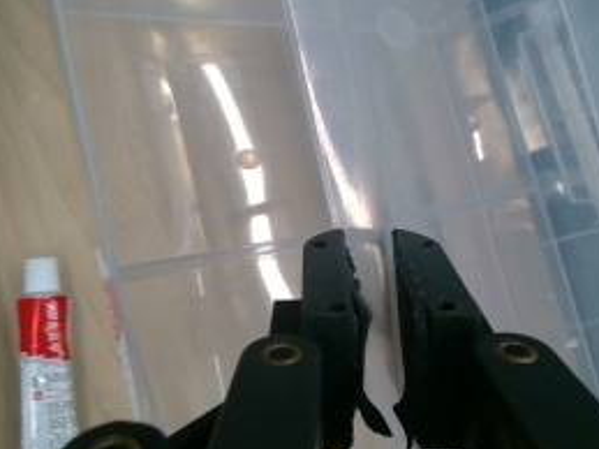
| less depth (the spot at column 433, row 385 vs the spot at column 149, row 221) | the spot at column 433, row 385 |
| the spot at column 574, row 394 camera range | 6.0 cm |
| the spot at column 149, row 221 / the spot at column 160, row 230 distance | 0.8 cm |
| the spot at column 19, row 383 vs the spot at column 523, row 376 closest | the spot at column 523, row 376 |
| range to the spot at column 160, row 230 | 27.6 cm |
| the spot at column 79, row 362 range from camera | 24.7 cm |
